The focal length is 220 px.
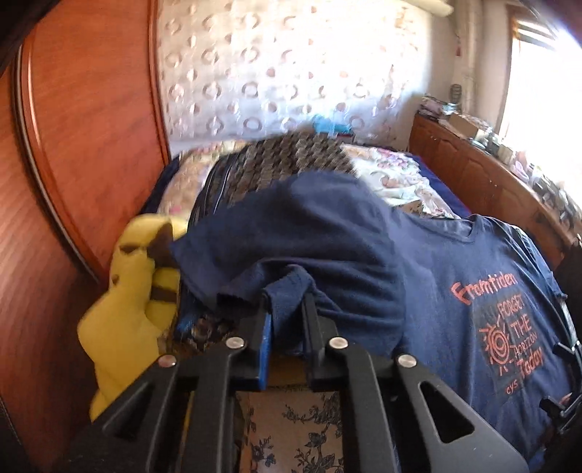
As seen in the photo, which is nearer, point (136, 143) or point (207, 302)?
point (207, 302)

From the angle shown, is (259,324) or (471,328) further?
(471,328)

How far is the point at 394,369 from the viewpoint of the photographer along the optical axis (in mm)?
62

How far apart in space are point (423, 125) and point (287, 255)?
228.5 cm

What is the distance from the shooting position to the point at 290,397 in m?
0.150

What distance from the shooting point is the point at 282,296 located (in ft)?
0.359

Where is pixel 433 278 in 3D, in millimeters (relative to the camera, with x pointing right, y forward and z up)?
(175, 229, -46)

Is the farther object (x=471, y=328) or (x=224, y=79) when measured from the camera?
(x=224, y=79)

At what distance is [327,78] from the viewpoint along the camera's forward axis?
148.9 cm

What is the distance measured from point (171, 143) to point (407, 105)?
7.441 ft

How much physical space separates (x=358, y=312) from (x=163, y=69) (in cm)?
212.2

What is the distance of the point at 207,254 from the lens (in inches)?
6.24

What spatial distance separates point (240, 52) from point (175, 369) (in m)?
1.971

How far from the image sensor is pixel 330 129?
169.9 cm

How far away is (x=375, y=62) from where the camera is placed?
4.421ft

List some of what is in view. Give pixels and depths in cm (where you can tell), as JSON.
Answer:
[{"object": "patterned cushion", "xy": [276, 160], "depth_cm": 26.3}, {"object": "wooden headboard", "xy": [73, 153]}, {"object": "yellow plush toy", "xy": [127, 302], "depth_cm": 24.3}, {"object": "floral bedsheet", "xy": [291, 429], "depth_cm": 12.9}]

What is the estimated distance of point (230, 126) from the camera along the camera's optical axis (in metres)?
1.711

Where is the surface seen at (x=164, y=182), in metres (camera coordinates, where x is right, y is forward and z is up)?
(-0.529, 0.821, 0.248)
